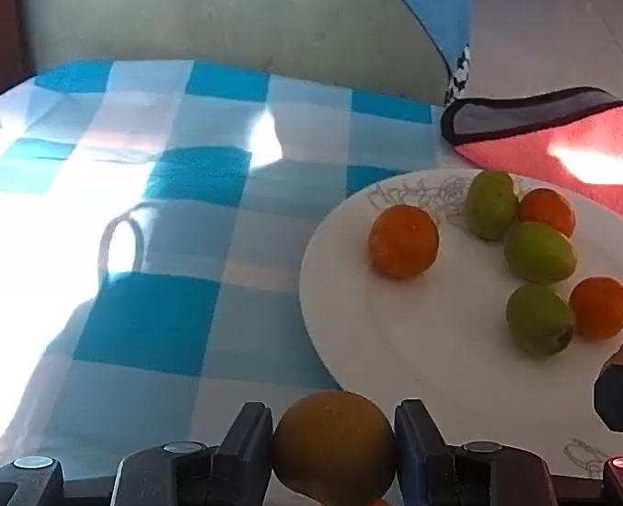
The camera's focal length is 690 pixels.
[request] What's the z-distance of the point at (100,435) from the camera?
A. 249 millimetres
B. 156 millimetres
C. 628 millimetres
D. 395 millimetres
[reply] A. 249 millimetres
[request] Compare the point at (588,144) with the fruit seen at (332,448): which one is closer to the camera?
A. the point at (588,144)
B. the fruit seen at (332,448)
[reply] B. the fruit seen at (332,448)
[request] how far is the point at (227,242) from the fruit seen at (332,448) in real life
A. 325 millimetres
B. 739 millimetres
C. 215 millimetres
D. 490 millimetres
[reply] C. 215 millimetres
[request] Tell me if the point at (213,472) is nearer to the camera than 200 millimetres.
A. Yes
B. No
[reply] A. Yes
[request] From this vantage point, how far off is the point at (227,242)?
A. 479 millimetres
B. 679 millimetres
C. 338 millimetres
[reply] C. 338 millimetres
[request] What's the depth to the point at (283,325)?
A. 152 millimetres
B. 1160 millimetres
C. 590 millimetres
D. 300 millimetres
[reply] D. 300 millimetres
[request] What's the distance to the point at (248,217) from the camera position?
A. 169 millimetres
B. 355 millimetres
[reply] B. 355 millimetres
